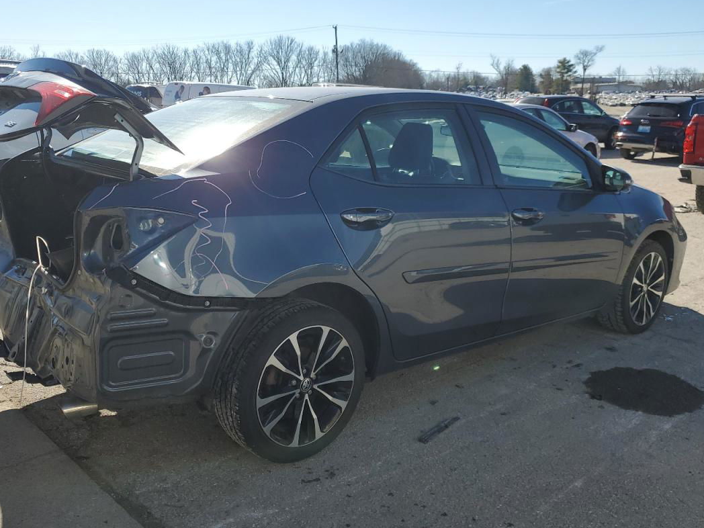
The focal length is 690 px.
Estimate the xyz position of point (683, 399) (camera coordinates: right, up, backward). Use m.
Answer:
(1.92, -0.78, -4.08)

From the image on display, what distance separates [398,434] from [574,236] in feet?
5.67

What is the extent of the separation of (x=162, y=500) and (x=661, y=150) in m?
17.8

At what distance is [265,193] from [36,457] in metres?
1.64

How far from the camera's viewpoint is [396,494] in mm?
3001

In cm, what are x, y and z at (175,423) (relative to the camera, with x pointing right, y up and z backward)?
(-92, -83, -355)

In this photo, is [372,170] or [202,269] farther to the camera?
[372,170]

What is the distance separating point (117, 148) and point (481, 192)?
195 centimetres

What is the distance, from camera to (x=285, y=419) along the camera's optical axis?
312cm

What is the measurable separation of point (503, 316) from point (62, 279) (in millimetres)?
2395

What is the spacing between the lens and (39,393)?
3.82 metres

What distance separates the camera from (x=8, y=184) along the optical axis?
11.9 feet

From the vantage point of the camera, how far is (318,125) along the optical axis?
325cm

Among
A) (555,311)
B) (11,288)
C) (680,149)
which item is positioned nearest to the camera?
(11,288)

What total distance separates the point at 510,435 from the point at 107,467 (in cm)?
198

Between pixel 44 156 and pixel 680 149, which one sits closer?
pixel 44 156

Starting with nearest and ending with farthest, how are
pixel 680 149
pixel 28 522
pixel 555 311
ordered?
1. pixel 28 522
2. pixel 555 311
3. pixel 680 149

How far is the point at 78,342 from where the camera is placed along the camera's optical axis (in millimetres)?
2753

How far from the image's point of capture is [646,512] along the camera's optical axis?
2952mm

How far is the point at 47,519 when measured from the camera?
270 cm

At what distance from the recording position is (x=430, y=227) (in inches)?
137

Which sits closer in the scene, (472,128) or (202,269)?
(202,269)

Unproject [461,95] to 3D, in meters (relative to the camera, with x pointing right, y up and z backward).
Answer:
(0.63, 0.97, -3.96)
